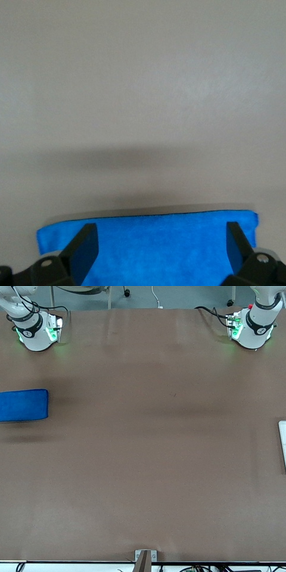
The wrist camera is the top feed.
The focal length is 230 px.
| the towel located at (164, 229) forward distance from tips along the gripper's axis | 14.1 centimetres |
